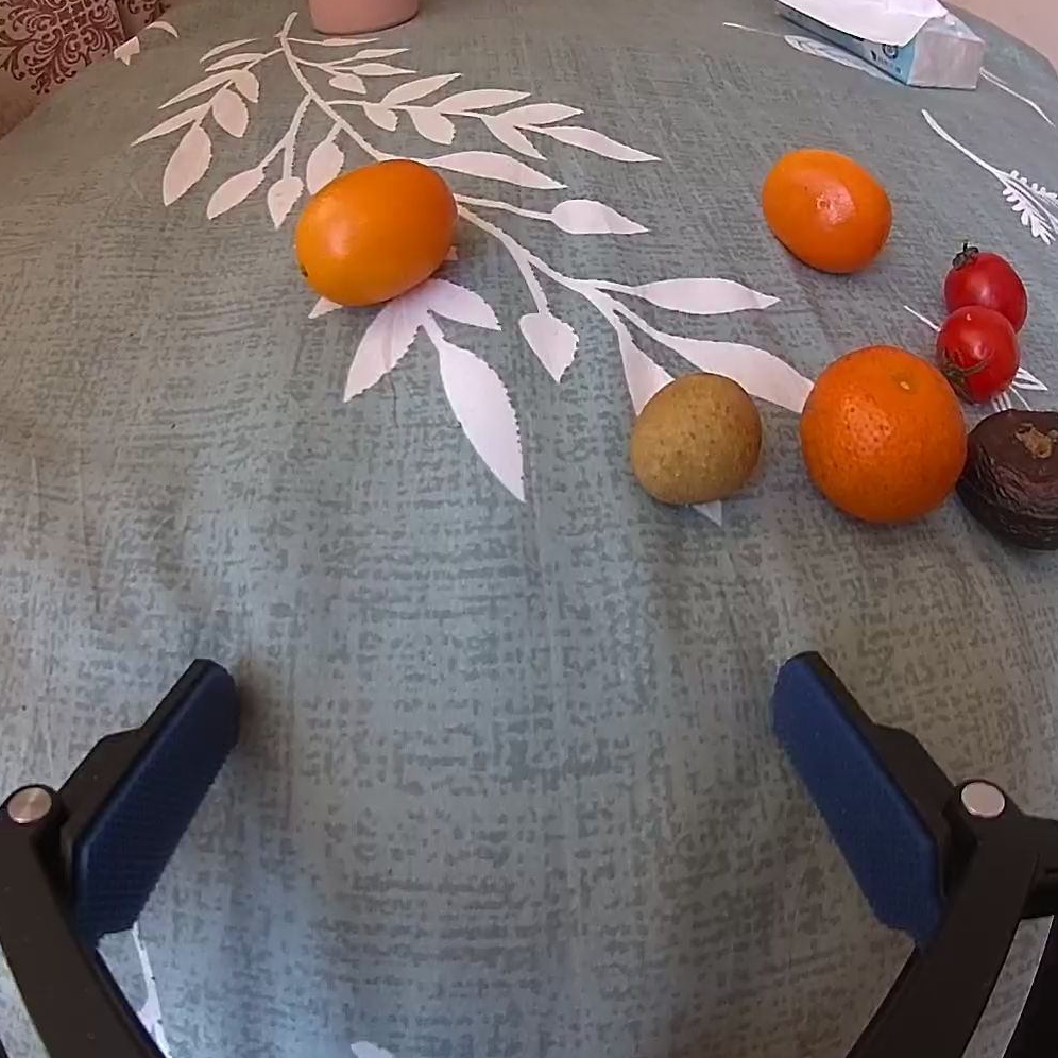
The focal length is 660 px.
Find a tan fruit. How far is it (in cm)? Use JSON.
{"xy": [696, 437], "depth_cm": 12.1}
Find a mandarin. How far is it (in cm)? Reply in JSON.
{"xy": [882, 431], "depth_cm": 11.6}
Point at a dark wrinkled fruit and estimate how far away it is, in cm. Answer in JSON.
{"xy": [1034, 479], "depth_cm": 11.4}
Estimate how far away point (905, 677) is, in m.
0.11
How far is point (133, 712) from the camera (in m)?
0.10
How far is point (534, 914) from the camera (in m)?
0.09
